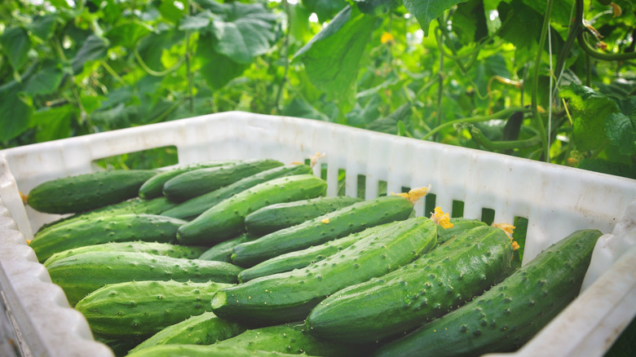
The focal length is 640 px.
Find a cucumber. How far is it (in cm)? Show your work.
Location: (325, 275)
Opposite edges: (219, 316), (435, 231)
Size in pixels = √((435 − 219)² + (316 − 231)²) = 232 px
True size ≈ 16.8 cm
Depth = focal length × true size ÷ size in pixels = 640 × 16.8 ÷ 232 = 46.3 cm
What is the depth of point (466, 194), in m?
0.574
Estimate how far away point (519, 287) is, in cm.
44.0
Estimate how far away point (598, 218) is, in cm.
49.8
